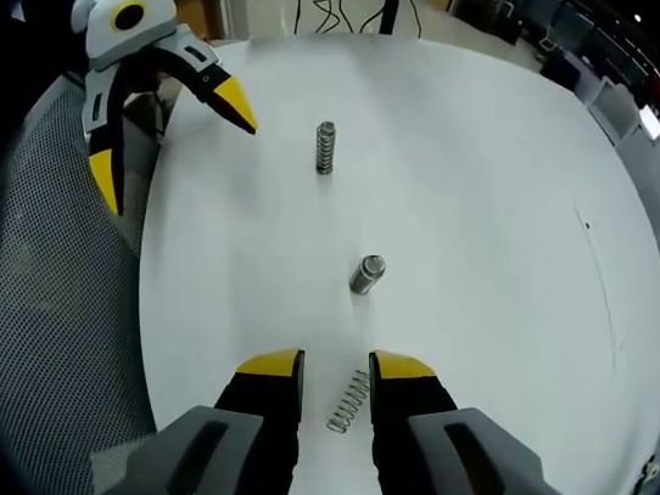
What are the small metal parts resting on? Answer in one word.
table
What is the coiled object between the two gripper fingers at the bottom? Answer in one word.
spring
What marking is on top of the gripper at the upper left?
It has a yellow circle with a dark center.
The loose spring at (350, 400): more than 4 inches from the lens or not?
yep
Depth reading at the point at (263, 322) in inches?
That's 7.4 inches.
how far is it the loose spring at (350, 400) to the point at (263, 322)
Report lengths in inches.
approx 3.5 inches
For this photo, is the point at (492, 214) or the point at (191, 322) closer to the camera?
Closer: the point at (191, 322)
